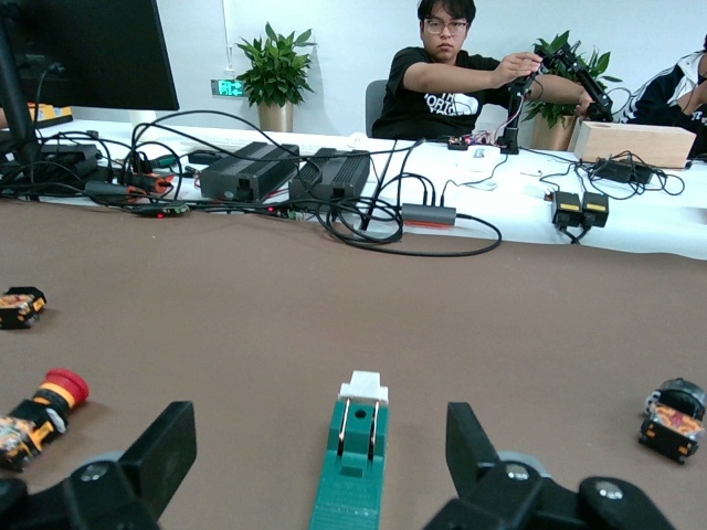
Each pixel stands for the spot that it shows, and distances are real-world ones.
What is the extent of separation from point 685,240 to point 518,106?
61.4 centimetres

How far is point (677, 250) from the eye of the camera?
27.79 inches

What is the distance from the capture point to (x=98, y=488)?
0.101 metres

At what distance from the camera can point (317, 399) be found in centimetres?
39.3

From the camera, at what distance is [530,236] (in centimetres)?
72.9

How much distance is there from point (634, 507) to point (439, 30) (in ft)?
5.695

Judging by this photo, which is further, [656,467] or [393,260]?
[393,260]

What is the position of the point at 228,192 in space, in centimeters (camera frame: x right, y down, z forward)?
(-24.2, -14.6, 80.7)

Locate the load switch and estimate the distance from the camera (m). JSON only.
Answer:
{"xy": [355, 464], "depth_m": 0.296}

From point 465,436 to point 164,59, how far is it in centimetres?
88.5

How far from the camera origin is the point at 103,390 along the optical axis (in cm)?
39.3

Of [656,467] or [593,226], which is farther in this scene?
[593,226]

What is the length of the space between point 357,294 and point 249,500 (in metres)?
0.288

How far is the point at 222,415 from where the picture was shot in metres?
0.372

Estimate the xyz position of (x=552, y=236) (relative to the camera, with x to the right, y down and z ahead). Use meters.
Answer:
(0.337, -0.057, 0.733)

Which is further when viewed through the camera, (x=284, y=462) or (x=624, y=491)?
(x=284, y=462)

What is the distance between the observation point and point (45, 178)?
828 mm

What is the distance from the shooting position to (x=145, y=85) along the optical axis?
2.679 feet
